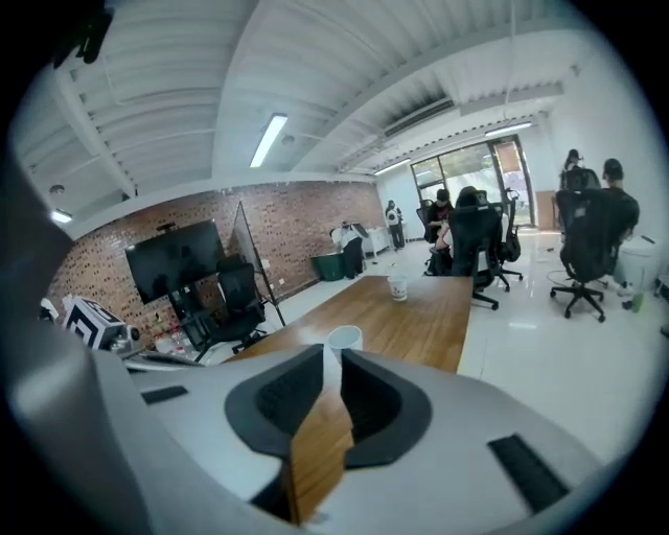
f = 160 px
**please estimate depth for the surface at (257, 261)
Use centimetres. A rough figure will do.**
Approximately 172 cm.

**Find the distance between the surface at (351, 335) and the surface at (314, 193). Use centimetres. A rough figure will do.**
Approximately 394 cm.

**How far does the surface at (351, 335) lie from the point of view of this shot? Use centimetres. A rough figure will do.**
Approximately 35 cm.

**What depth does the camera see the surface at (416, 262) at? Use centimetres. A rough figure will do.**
Approximately 305 cm.

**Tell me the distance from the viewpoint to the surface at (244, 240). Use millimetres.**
Approximately 2075 mm.

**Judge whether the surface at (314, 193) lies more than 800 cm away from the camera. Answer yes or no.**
No.

